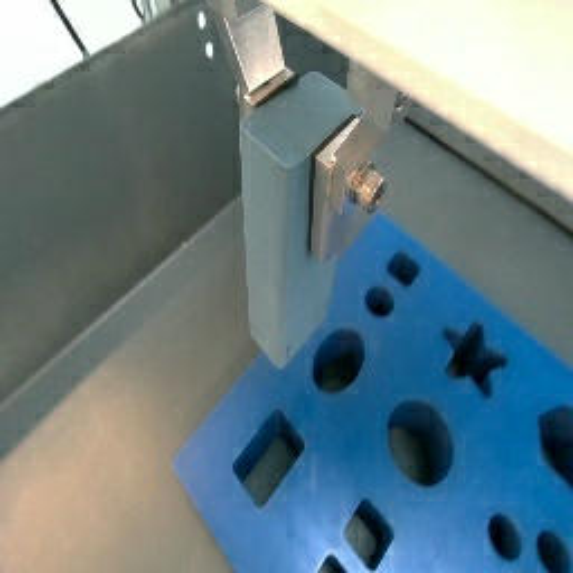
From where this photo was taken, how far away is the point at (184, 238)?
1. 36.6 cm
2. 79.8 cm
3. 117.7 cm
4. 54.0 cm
1.
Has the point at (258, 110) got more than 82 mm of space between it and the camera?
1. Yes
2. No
1.
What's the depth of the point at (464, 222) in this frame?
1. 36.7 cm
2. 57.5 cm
1.
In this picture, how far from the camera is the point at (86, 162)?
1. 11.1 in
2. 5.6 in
1.
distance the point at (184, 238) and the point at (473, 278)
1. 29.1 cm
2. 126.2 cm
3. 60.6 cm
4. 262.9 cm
1.
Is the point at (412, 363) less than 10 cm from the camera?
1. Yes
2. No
2.
